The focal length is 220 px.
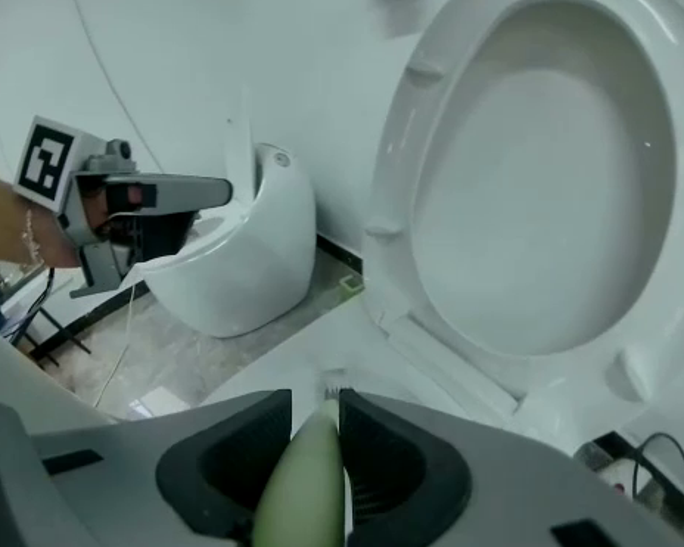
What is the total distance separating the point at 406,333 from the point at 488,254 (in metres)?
0.136

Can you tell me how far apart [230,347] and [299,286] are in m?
0.369

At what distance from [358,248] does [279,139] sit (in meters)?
0.708

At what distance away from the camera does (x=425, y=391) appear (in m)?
0.259

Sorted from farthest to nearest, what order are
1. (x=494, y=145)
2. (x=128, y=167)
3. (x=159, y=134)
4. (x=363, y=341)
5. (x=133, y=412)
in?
(x=159, y=134) → (x=133, y=412) → (x=363, y=341) → (x=494, y=145) → (x=128, y=167)

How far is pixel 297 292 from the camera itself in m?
0.872

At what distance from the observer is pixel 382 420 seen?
7.2 centimetres

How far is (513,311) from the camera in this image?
0.208 metres

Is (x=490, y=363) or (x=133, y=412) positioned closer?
(x=490, y=363)

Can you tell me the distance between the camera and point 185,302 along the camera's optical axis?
0.609 metres

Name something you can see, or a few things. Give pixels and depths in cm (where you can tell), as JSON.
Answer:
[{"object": "raised toilet seat", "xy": [432, 99], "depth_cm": 18.7}, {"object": "green handle", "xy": [302, 527]}]

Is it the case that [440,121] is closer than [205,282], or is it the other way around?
[440,121]

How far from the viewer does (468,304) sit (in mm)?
232

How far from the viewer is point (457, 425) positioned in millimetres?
65

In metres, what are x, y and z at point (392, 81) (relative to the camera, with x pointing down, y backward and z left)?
(-0.502, -0.486, -0.145)

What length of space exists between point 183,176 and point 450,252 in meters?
0.278

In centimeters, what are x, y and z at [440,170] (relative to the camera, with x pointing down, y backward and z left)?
(-10.8, -21.7, -10.4)

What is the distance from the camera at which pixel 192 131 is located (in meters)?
0.920
